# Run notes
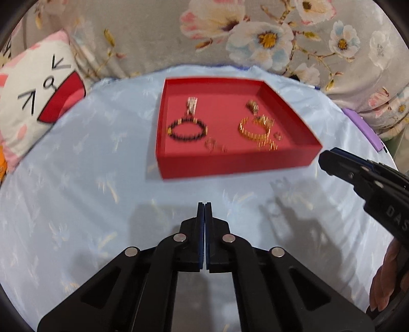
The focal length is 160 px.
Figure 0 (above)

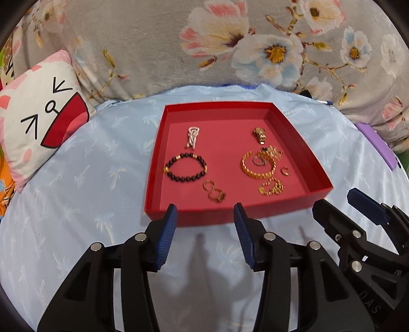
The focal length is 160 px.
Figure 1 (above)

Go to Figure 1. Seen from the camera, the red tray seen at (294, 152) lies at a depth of 25.7 cm.
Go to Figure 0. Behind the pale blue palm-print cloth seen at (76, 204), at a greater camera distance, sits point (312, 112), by 17.3 cm.
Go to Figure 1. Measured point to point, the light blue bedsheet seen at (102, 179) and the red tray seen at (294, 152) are 35.1 cm apart.
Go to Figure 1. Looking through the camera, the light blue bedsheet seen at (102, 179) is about 23.6 cm away.
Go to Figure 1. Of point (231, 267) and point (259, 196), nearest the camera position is point (231, 267).
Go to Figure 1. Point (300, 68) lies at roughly 34.8 cm from the camera.
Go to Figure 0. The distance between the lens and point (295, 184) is 20.5 cm.
